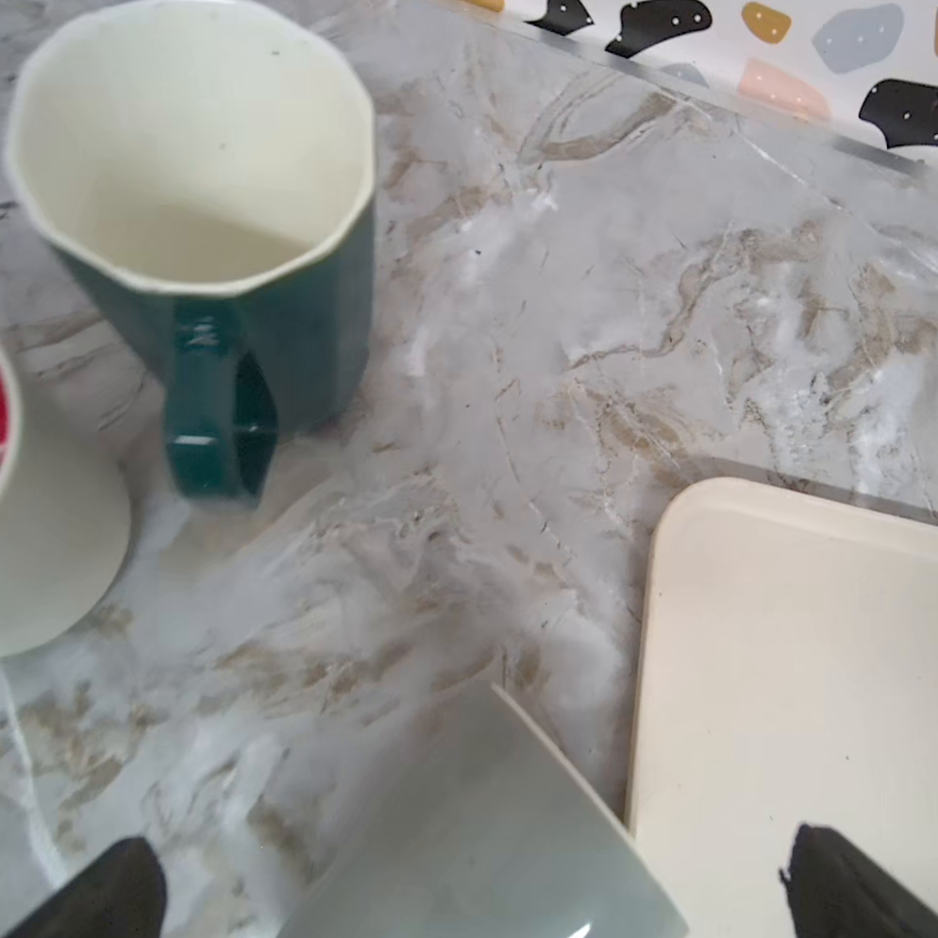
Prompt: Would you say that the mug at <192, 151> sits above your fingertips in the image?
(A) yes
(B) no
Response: A

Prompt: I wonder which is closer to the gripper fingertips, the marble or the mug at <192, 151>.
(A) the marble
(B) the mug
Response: B

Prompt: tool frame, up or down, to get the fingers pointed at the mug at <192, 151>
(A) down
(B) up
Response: B

